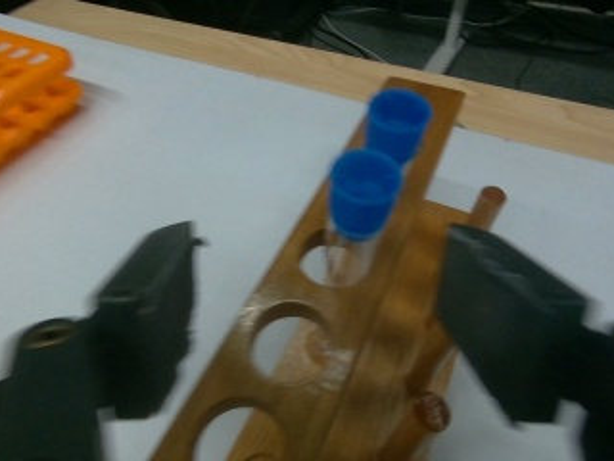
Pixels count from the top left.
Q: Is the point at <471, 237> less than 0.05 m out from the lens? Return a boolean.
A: False
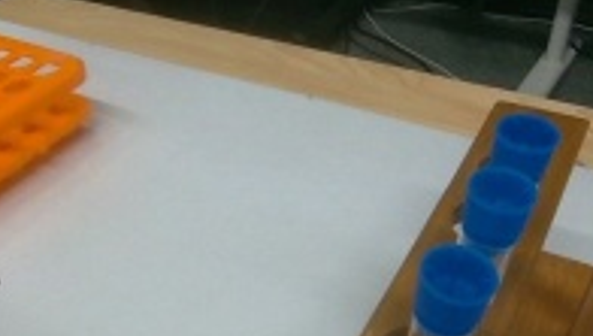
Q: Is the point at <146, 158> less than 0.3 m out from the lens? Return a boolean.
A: False
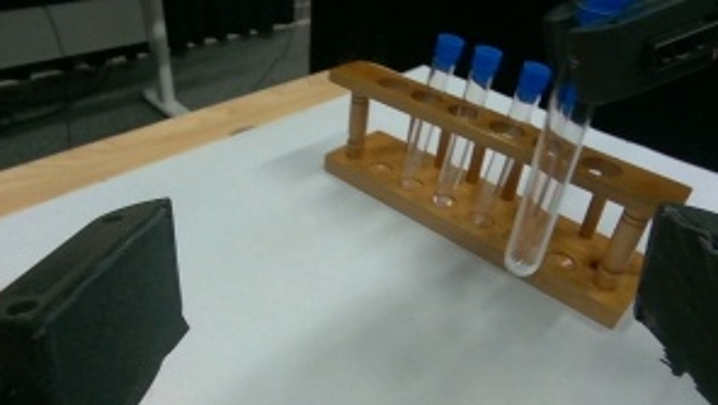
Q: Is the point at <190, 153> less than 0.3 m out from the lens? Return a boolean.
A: False
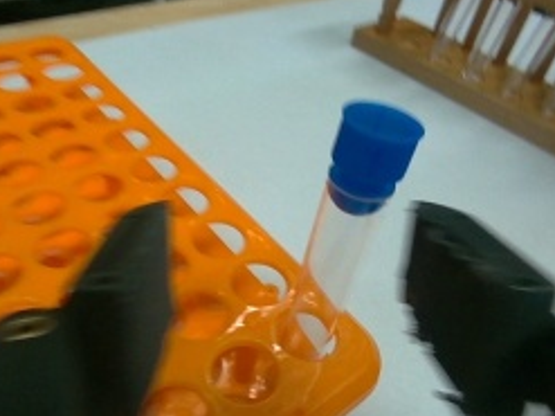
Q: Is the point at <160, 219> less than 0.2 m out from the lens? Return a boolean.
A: True
